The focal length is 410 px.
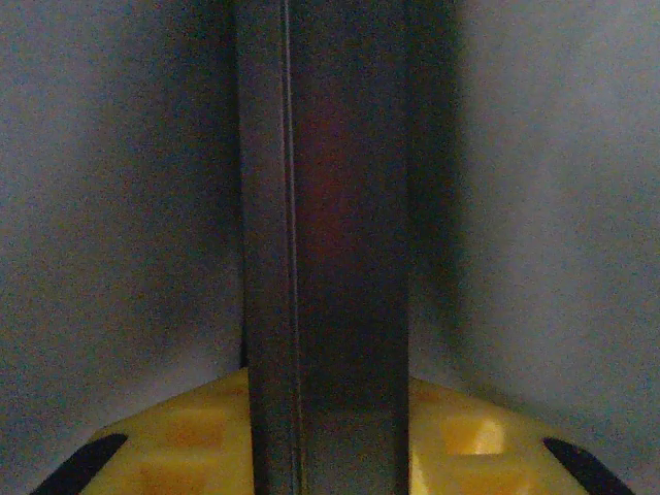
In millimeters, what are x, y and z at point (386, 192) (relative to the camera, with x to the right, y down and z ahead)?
(9, -8, 62)

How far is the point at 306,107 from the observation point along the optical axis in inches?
2.39

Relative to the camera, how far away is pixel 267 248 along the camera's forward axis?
0.207 feet

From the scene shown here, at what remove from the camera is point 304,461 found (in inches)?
2.50

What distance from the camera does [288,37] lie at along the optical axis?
0.059 meters

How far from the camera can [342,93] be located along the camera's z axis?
61 mm

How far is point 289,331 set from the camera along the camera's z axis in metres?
0.064

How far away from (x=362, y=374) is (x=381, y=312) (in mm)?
10

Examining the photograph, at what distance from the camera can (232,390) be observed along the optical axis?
7.6 cm

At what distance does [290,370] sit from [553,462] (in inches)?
1.60

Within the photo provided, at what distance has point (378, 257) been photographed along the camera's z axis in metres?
0.063

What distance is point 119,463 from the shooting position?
0.182ft

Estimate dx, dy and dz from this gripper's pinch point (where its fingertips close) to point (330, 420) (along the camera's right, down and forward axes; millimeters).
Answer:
(-1, -6, -30)

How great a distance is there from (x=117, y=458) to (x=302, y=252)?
0.040 metres

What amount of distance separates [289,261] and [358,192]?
15mm

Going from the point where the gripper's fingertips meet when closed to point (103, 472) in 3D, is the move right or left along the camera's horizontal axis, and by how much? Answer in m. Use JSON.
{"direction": "left", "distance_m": 0.032}

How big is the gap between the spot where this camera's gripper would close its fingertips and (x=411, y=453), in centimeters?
3.6

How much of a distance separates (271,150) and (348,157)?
0.012 metres

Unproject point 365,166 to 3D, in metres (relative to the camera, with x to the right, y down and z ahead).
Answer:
(0.006, -0.012, 0.062)

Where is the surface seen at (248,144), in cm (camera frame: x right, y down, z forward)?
(-1.2, -1.6, 6.2)
